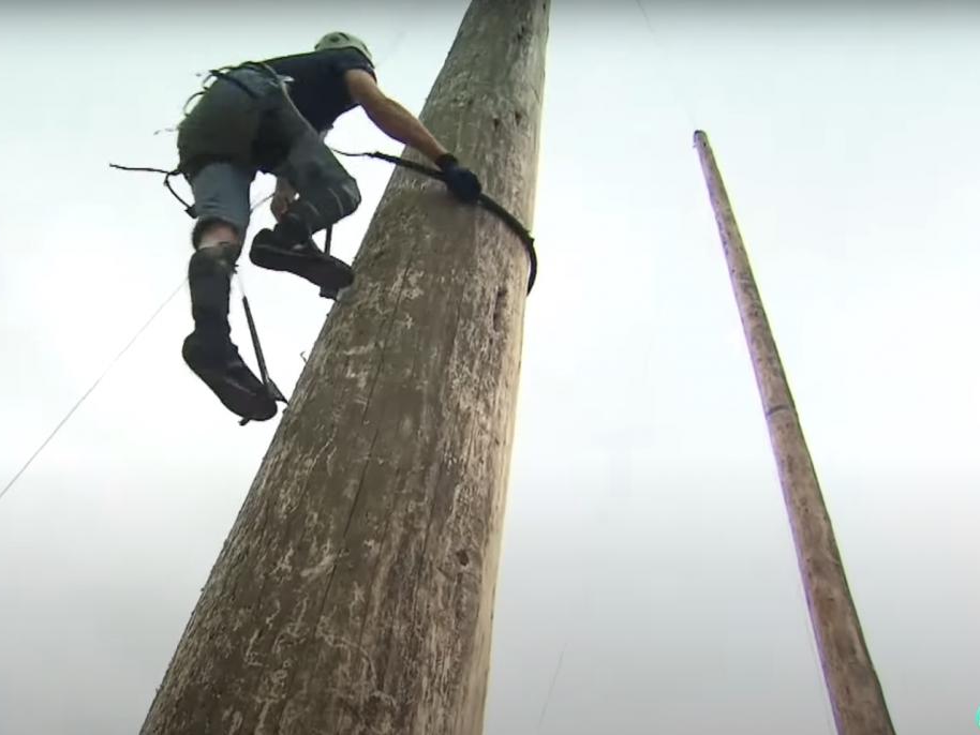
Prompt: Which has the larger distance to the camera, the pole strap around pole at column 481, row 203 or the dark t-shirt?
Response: dark t-shirt

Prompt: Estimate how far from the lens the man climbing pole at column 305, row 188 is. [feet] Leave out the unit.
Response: 9.7

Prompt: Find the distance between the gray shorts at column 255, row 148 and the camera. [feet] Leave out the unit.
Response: 10.4

